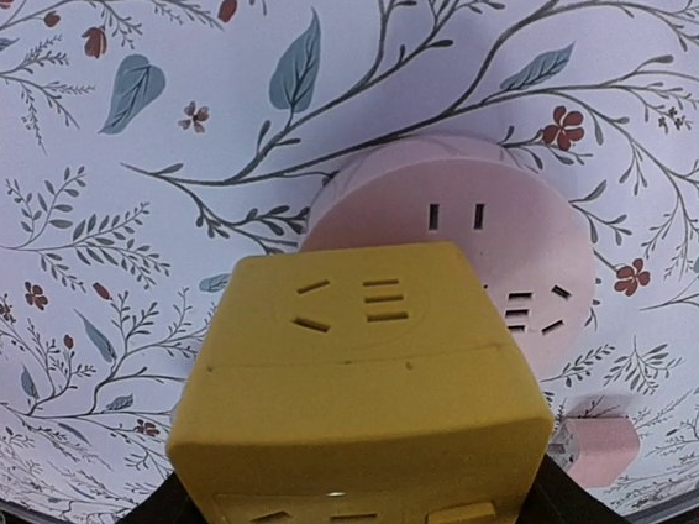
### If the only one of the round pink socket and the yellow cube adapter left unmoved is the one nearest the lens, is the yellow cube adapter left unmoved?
yes

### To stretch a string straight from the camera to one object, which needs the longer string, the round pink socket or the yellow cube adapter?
the round pink socket

